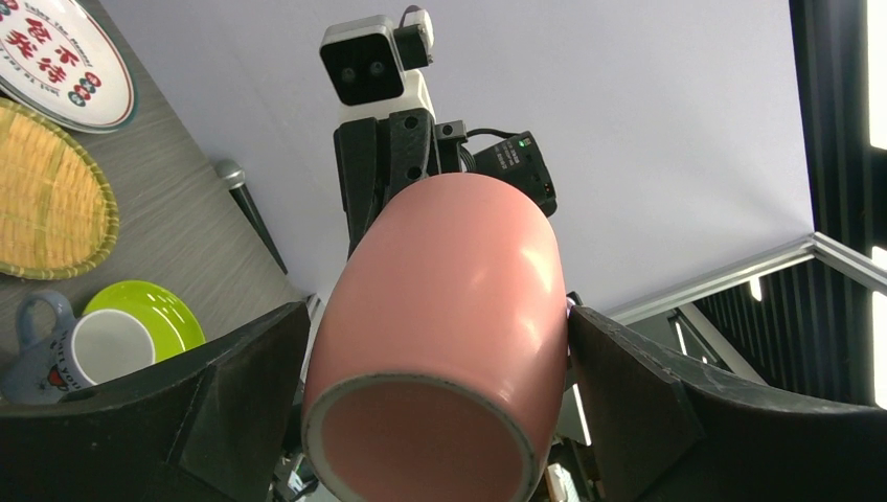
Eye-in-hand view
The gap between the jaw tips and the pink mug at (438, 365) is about 5.7 centimeters.
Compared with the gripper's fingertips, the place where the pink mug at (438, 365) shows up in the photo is lower.
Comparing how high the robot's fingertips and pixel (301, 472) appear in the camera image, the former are higher.
